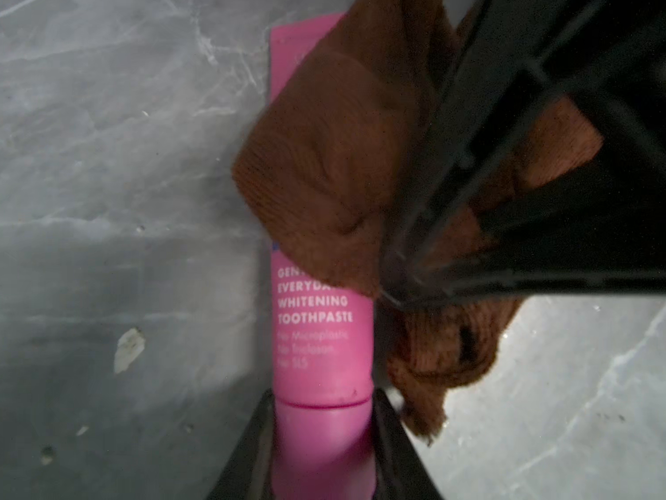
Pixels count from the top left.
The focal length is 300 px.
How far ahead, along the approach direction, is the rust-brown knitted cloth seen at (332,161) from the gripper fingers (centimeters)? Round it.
2 cm

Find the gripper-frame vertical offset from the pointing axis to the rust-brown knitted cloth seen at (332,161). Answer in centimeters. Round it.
up: 7 cm

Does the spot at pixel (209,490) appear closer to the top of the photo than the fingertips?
no

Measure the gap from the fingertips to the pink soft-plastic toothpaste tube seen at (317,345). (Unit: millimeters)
26 mm

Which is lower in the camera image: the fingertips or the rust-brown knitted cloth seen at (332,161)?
the fingertips

